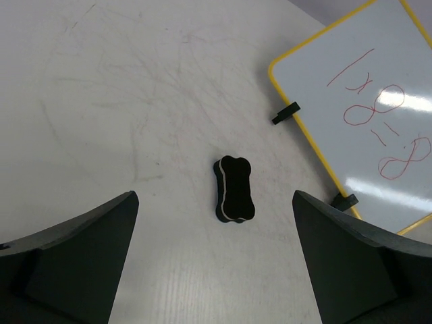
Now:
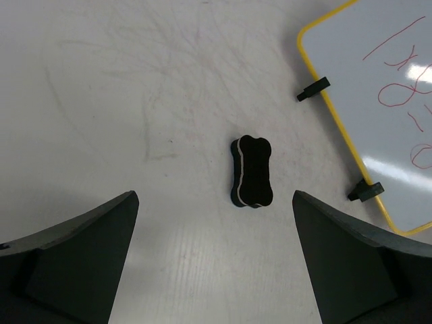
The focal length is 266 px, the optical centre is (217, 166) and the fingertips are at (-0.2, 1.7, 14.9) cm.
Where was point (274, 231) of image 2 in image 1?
[259, 244]
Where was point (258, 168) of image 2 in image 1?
[239, 185]
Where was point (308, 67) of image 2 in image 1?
[280, 94]
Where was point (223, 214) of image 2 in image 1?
[209, 230]
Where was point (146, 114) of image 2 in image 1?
[134, 140]
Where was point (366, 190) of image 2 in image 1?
[343, 202]
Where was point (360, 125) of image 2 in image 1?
[331, 143]
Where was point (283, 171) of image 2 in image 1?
[263, 188]
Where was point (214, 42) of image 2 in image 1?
[194, 75]
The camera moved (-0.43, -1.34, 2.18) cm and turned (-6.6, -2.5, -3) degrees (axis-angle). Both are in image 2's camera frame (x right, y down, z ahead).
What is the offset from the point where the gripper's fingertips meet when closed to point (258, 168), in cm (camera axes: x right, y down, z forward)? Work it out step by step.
In image 1: (239, 185)
Lens distortion: small
Without the rotation = (239, 185) rotated by (6.6, 2.5, 3) degrees = (250, 156)
Parallax in y = 156 − 168 = -12 px
Pixels from centre = 156 − 166 = -10 px
Depth = (focal length × move down − pixels from centre × move ahead) ÷ parallax = (266 × (-1.34) − (-10) × 2.18) ÷ (-12) = (-356.44 − (-21.8)) ÷ (-12) = -334.64 ÷ (-12) = 27.9 cm
Right of the camera = (x − centre x) × depth ÷ focal length = (258 − 217) × 27.9 ÷ 266 = 4.3 cm
Down from the camera = (y − centre y) × depth ÷ focal length = (168 − 166) × 27.9 ÷ 266 = 0.2 cm
Offset = (right, down, depth) − fingertips = (4.3, 0.2, 27.9) − (-0.2, 1.7, 14.9) = (4.5, -1.5, 13.0) cm
Would the fingertips close on that exact spot? no
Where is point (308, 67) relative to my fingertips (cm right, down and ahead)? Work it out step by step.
In image 1: (280, 94)
Lens distortion: small
Without the rotation = (280, 94) rotated by (6.6, 2.5, 3) degrees = (300, 63)
Parallax in x = 300 − 308 = -8 px, too small to triangulate
Depth by eye ≈ 33.8 cm
Right of the camera = (x − centre x) × depth ÷ focal length = (308 − 217) × 33.8 ÷ 266 = 11.6 cm
Down from the camera = (y − centre y) × depth ÷ focal length = (67 − 166) × 33.8 ÷ 266 = -12.6 cm
Offset = (right, down, depth) − fingertips = (11.6, -12.6, 33.8) − (-0.2, 1.7, 14.9) = (11.8, -14.3, 18.9) cm
Would the fingertips close on that exact spot? no
